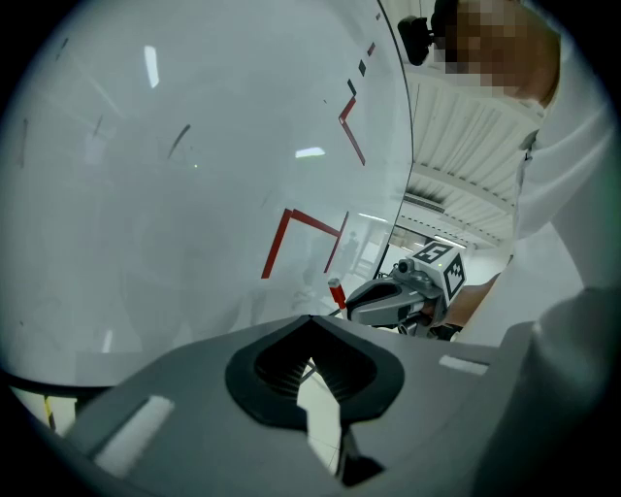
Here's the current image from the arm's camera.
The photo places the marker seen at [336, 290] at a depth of 0.174 metres.
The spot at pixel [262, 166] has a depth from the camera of 0.110 metres.
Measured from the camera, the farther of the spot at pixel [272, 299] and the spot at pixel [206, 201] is the spot at pixel [272, 299].
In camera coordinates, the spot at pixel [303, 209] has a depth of 0.168 metres.
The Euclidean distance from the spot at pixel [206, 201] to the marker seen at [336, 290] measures 0.160 metres.
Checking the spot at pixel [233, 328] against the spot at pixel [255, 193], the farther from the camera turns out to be the spot at pixel [233, 328].
